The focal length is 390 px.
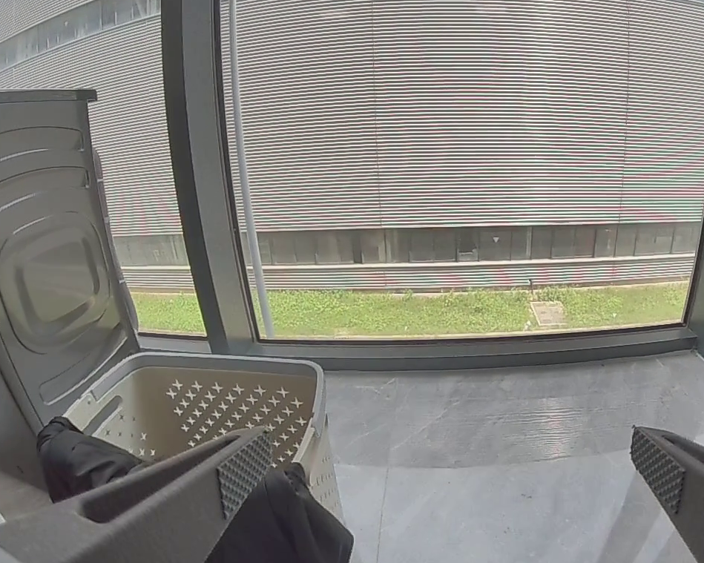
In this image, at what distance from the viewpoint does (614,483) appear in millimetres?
626

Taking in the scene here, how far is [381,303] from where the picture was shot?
1142 millimetres

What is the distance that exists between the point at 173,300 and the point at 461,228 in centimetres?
95.3

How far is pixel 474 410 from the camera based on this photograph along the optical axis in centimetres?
92.4

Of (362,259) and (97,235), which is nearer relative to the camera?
(97,235)

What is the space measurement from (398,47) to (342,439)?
96.1cm

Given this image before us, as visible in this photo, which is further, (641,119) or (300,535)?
(641,119)

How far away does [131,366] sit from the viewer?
644 millimetres

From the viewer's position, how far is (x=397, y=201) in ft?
3.314

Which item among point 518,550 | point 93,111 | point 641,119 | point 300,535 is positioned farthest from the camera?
point 93,111

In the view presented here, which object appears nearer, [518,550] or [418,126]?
[518,550]

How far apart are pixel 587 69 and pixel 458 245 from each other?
594mm

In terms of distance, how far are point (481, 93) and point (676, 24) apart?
60.4 centimetres

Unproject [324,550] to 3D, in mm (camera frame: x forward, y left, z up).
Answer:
(383, 41, -291)

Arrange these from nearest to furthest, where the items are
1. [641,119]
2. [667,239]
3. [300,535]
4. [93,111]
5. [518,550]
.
[300,535] < [518,550] < [641,119] < [667,239] < [93,111]

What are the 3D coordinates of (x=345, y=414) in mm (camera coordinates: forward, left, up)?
(988, 24, -341)

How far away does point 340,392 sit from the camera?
1071mm

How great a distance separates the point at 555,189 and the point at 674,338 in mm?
632

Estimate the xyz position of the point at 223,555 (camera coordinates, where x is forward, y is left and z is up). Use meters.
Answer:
(0.368, 0.146, -0.287)

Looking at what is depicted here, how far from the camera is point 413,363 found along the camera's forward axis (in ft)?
3.646

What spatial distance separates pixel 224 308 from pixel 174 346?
1.144 feet

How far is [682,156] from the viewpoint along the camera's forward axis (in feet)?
2.595

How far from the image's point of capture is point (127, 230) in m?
1.207
